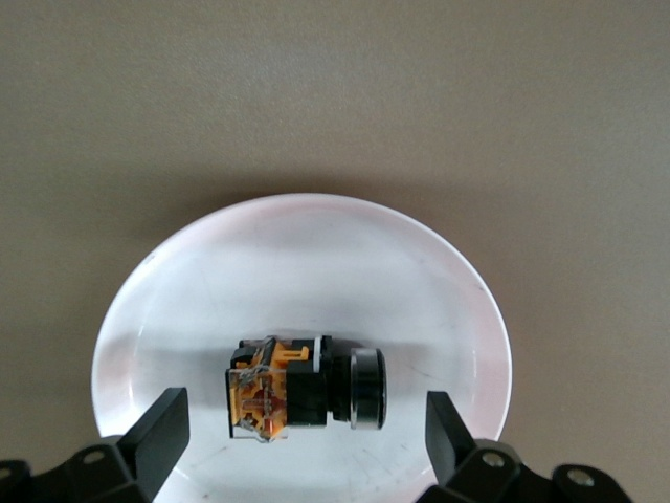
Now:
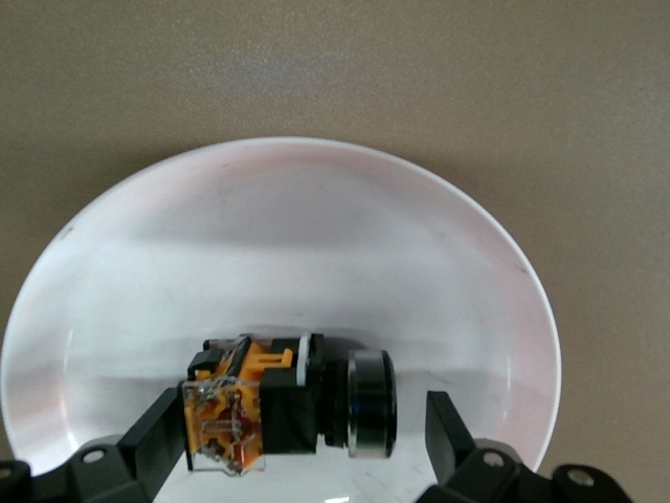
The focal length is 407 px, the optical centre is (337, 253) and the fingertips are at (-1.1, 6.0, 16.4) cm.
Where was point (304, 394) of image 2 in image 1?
[318, 380]
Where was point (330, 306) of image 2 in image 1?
[336, 314]
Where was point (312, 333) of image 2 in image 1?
[323, 335]
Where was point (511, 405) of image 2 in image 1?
[477, 393]
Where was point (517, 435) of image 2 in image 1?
[482, 417]
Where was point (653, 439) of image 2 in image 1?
[592, 423]
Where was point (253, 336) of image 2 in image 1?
[277, 338]
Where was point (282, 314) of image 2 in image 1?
[299, 320]
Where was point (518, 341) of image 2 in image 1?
[481, 343]
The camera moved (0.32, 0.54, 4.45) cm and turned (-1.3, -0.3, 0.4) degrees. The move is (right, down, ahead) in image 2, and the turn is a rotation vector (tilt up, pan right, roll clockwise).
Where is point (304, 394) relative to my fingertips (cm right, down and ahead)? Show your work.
Same point in image 1: (318, 380)
Lens distortion: small
With the camera's turn undone = (318, 380) rotated by (1.3, 0.3, -0.4) degrees = (321, 370)
Parallax in y = 370 − 394 = -24 px
Pixels from centre = 370 − 253 = 117 px
Depth = (focal length × move down − pixels from centre × move ahead) ÷ parallax = (407 × 0.54 − 117 × 4.45) ÷ (-24) = (219.78 − 520.65) ÷ (-24) = -300.87 ÷ (-24) = 12.5 cm
Right of the camera = (x − centre x) × depth ÷ focal length = (304 − 337) × 12.5 ÷ 407 = -1.0 cm
Down from the camera = (y − centre y) × depth ÷ focal length = (394 − 253) × 12.5 ÷ 407 = 4.3 cm
From the fingertips = (right, down, depth) − fingertips = (-1.0, 4.3, 12.5) − (-1.1, 6.0, 16.4) = (0.1, -1.7, -3.9) cm
Between the fingers? no
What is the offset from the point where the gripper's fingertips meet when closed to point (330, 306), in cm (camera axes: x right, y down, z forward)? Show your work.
Same point in image 1: (336, 314)
Lens distortion: small
With the camera's turn undone = (336, 314) rotated by (1.3, 0.3, -0.4) degrees = (339, 305)
Parallax in x = 339 − 330 = 9 px, too small to triangulate
Depth by eye ≈ 14.4 cm
Right of the camera = (x − centre x) × depth ÷ focal length = (330 − 337) × 14.4 ÷ 407 = -0.2 cm
Down from the camera = (y − centre y) × depth ÷ focal length = (306 − 253) × 14.4 ÷ 407 = 1.9 cm
From the fingertips = (right, down, depth) − fingertips = (-0.2, 1.9, 14.4) − (-1.1, 6.0, 16.4) = (0.9, -4.1, -2.0) cm
Between the fingers? no
